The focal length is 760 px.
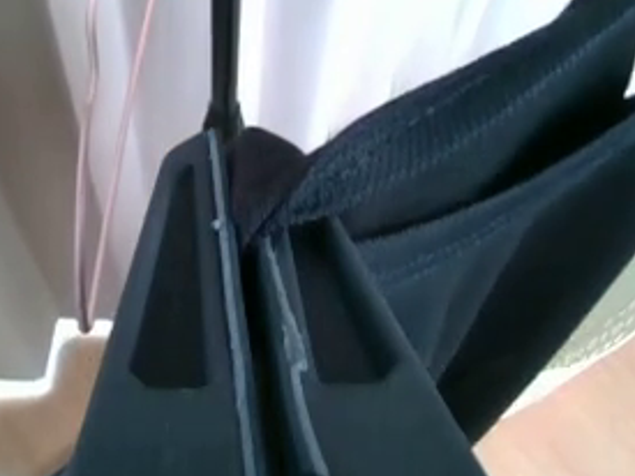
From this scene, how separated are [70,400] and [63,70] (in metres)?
0.72

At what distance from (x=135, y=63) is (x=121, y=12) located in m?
0.08

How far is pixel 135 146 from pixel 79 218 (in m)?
0.13

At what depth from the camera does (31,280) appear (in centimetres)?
113.9

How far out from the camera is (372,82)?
1349 mm

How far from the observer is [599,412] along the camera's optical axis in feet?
4.63

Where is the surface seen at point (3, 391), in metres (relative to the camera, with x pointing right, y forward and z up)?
(-0.558, 1.291, -0.277)

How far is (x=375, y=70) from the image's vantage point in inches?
51.85

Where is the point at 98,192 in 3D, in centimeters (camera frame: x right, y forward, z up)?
(-30.3, 101.2, 6.2)

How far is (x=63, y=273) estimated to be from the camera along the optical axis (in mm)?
1197

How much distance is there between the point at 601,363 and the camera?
1461 millimetres

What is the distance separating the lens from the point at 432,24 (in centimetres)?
136.7

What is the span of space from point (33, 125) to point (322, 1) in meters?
0.43

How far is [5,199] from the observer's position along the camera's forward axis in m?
0.98

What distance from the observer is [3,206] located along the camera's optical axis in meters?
0.98

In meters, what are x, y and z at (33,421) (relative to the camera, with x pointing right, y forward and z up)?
(-0.495, 1.277, -0.324)

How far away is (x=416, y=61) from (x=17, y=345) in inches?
34.24

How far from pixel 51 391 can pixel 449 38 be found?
98.0cm
